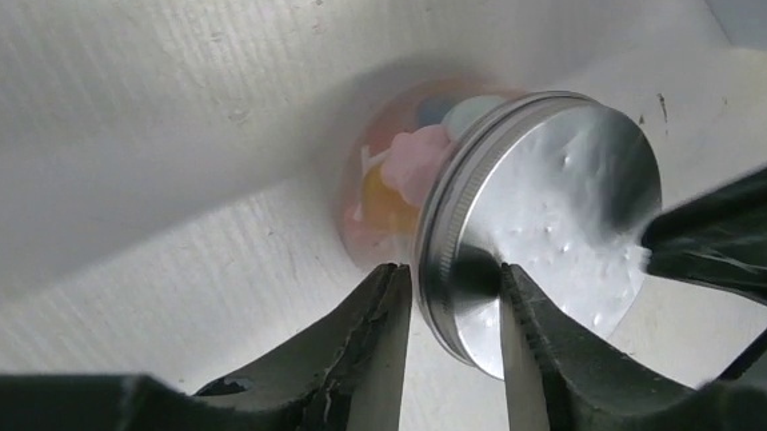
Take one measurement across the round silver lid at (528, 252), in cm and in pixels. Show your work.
Real size ~ 7.6 cm
Endpoints: (473, 364), (602, 105)
Size in pixels = sqrt((602 - 473)**2 + (364 - 105)**2) = 289 px
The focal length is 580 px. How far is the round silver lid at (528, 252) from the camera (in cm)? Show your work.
Distance = focal length * real size / size in pixels = 580 * 7.6 / 289 = 15.3 cm
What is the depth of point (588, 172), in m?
0.156
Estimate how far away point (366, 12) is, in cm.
17.8
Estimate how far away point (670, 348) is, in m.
0.357
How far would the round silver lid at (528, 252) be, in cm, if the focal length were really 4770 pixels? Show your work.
Distance = focal length * real size / size in pixels = 4770 * 7.6 / 289 = 125.4 cm
